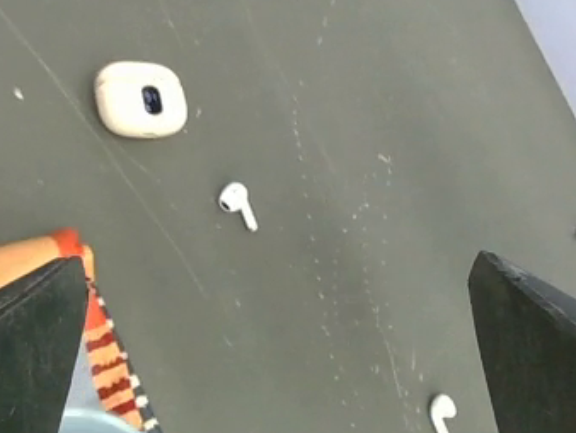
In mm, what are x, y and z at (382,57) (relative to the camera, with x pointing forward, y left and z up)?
(564, -80, 136)

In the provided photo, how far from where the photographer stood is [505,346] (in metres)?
0.129

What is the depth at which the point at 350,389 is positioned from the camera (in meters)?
0.423

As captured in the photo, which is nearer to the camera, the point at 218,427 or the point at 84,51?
the point at 218,427

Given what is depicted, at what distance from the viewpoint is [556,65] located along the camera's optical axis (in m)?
0.794

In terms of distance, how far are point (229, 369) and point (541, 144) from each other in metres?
0.438

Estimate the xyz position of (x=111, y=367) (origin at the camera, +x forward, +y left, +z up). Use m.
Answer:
(0.326, 0.086, -0.073)

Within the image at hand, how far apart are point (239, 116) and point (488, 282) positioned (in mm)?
325

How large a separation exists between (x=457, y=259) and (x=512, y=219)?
9.5 centimetres

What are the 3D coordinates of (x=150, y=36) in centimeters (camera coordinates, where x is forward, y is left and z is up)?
(42.5, 8.9, 11.7)

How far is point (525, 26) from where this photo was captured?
2.429 ft

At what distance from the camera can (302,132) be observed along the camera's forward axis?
47.6cm

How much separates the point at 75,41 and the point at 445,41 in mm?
373

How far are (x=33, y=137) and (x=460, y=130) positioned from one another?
14.91 inches

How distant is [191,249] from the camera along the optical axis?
0.389 m

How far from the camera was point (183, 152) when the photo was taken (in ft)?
1.344

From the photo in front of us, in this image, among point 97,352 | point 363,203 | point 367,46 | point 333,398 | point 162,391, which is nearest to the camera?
point 97,352

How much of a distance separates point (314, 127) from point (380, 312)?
0.460 ft

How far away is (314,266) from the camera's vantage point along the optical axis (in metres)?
0.440

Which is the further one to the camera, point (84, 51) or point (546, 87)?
point (546, 87)

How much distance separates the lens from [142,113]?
1.227 ft

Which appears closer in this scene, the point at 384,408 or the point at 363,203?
the point at 384,408

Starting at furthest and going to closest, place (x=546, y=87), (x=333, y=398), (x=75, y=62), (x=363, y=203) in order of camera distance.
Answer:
1. (x=546, y=87)
2. (x=363, y=203)
3. (x=333, y=398)
4. (x=75, y=62)
